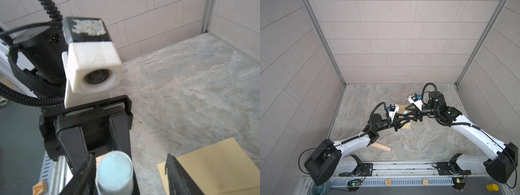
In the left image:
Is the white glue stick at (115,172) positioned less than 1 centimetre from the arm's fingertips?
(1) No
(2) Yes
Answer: 1
